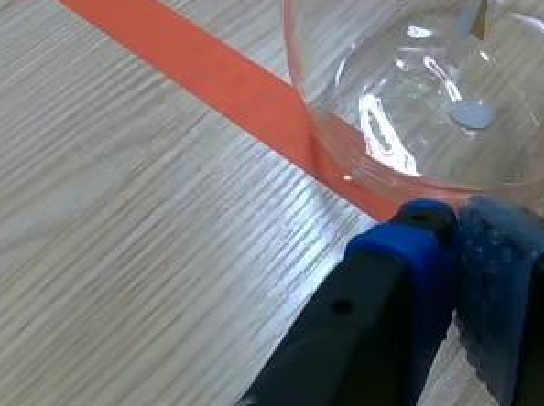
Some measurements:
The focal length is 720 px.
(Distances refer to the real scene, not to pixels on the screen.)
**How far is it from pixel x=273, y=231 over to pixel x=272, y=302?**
~2.0 cm

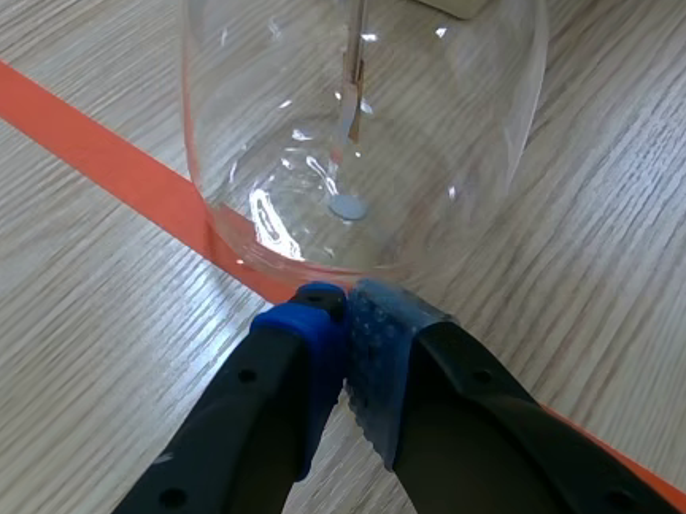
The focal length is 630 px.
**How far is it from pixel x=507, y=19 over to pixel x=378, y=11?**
~5.7 cm

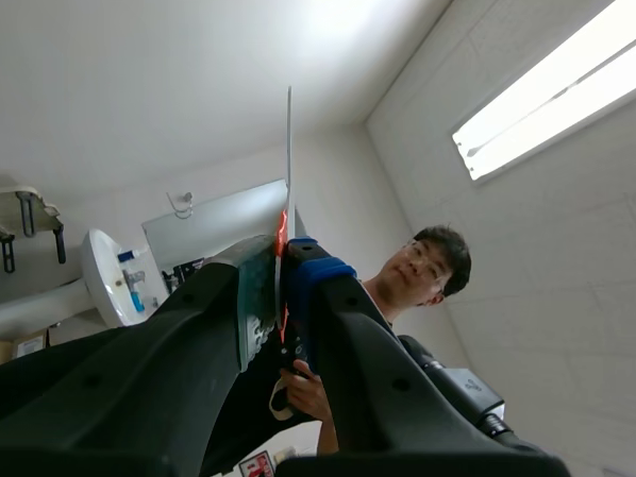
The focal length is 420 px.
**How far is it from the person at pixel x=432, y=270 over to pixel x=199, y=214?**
~174.0 cm

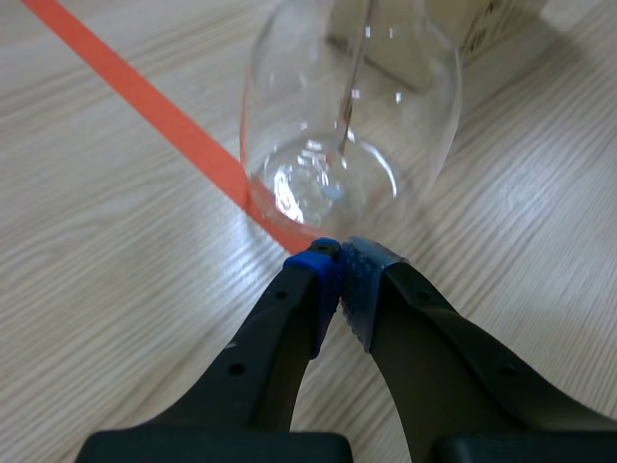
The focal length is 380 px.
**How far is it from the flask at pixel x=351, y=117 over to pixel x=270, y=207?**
~8.6 cm

